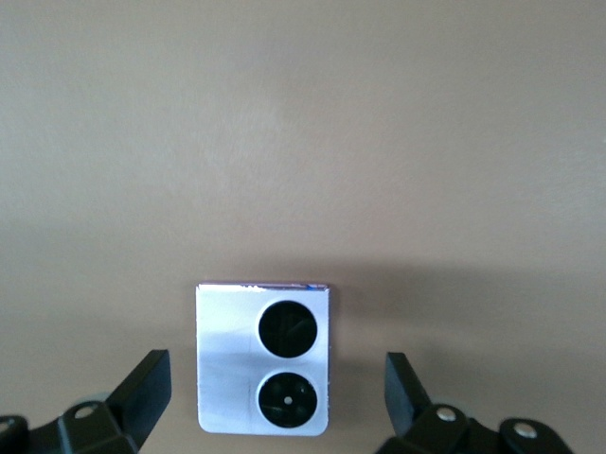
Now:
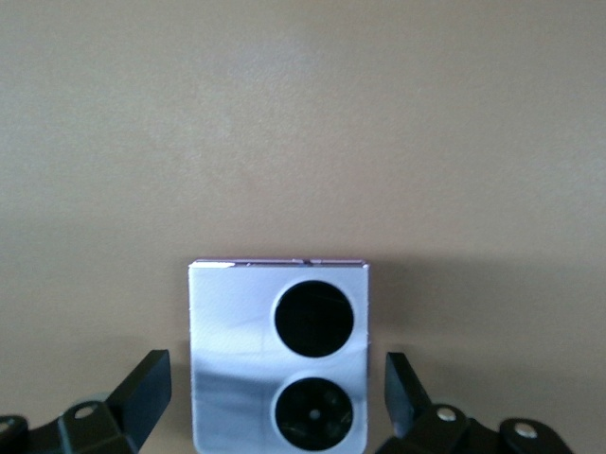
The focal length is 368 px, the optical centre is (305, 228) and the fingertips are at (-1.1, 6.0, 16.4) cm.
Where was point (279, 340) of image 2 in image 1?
[262, 344]
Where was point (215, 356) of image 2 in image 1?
[215, 355]
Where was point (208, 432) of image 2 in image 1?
[209, 412]
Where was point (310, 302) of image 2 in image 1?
[285, 316]
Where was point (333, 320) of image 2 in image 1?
[302, 330]
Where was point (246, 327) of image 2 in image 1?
[238, 334]
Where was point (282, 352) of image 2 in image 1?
[264, 353]
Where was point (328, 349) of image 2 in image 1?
[298, 352]
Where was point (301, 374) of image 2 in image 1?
[278, 370]
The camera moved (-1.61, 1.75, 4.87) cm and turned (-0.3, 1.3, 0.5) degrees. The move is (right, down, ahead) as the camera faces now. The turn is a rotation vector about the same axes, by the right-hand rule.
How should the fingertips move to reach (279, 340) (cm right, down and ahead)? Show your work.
In image 1: (262, 344)
Lens distortion: small
With the camera's turn undone = (262, 344) rotated by (0.3, -1.3, -0.5) degrees = (255, 343)
Parallax in x = 255 − 279 = -24 px
Pixels from centre = 255 − 305 = -50 px
Depth = (focal length × move right − pixels from centre × move ahead) ÷ parallax = (368 × (-1.61) − (-50) × 4.87) ÷ (-24) = (-592.48 − (-243.5)) ÷ (-24) = -348.98 ÷ (-24) = 14.5 cm
Right of the camera = (x − centre x) × depth ÷ focal length = (279 − 305) × 14.5 ÷ 368 = -1.0 cm
Down from the camera = (y − centre y) × depth ÷ focal length = (340 − 228) × 14.5 ÷ 368 = 4.4 cm
From the fingertips = (right, down, depth) − fingertips = (-1.0, 4.4, 14.5) − (-1.1, 6.0, 16.4) = (0.1, -1.6, -1.9) cm
Between the fingers? maybe
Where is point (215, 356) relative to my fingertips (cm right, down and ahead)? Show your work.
In image 1: (215, 355)
Lens distortion: small
With the camera's turn undone = (215, 355) rotated by (0.3, -1.3, -0.5) degrees = (207, 354)
Parallax in x = 207 − 215 = -8 px, too small to triangulate
Estimated depth ≈ 14.9 cm
Right of the camera = (x − centre x) × depth ÷ focal length = (215 − 305) × 14.9 ÷ 368 = -3.6 cm
Down from the camera = (y − centre y) × depth ÷ focal length = (356 − 228) × 14.9 ÷ 368 = 5.2 cm
From the fingertips = (right, down, depth) − fingertips = (-3.6, 5.2, 14.9) − (-1.1, 6.0, 16.4) = (-2.5, -0.8, -1.5) cm
Between the fingers? maybe
